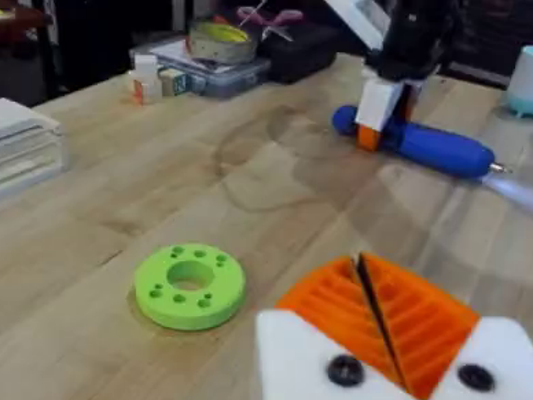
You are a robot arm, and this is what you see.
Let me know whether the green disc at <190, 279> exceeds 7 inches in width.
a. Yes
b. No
b.
